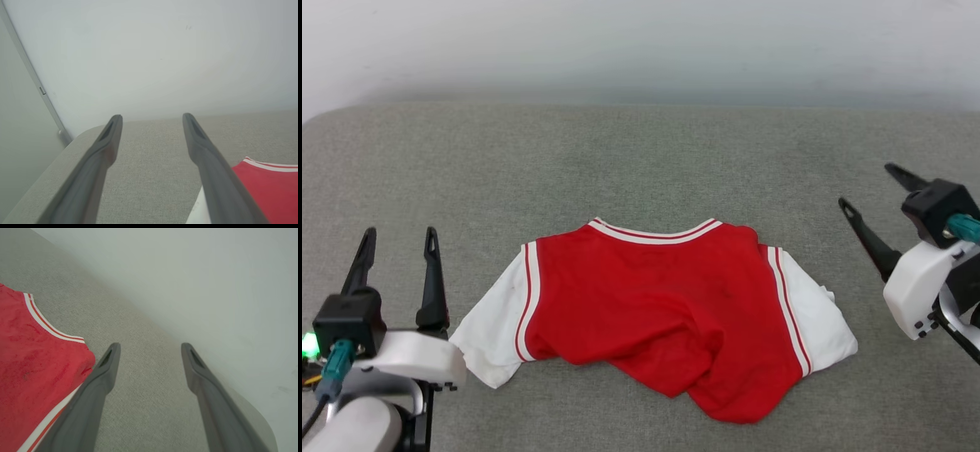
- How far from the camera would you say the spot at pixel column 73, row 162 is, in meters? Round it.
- 0.39 metres
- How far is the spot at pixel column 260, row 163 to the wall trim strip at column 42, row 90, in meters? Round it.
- 0.84 metres
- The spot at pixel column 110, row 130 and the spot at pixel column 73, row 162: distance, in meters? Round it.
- 0.36 metres
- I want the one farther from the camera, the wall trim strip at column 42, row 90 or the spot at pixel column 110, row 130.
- The wall trim strip at column 42, row 90
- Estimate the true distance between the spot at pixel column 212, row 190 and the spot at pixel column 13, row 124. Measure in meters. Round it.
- 0.75 metres
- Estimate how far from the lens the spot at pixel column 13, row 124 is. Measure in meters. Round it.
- 0.59 metres
